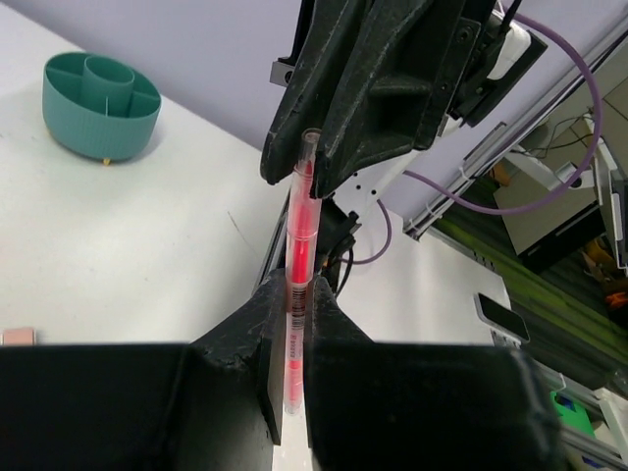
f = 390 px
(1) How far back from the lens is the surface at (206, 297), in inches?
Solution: Approximately 20.4 in
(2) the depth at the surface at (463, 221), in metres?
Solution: Approximately 3.396 m
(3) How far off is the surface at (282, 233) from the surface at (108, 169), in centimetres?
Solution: Approximately 28.5 cm
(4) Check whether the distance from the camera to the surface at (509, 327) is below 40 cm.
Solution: No
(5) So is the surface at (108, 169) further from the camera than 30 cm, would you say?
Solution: Yes
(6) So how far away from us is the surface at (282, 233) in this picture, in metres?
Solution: Approximately 0.667 m
